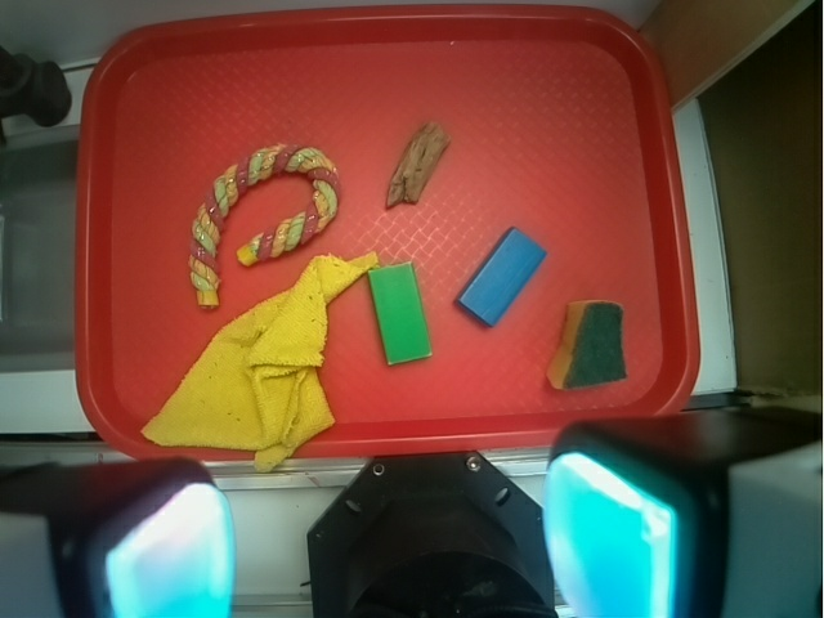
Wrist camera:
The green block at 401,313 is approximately 0.03 metres in width.
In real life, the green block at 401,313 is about 0.06 metres long.
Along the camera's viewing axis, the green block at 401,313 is 0.26 metres out.
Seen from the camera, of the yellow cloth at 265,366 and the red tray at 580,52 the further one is the red tray.
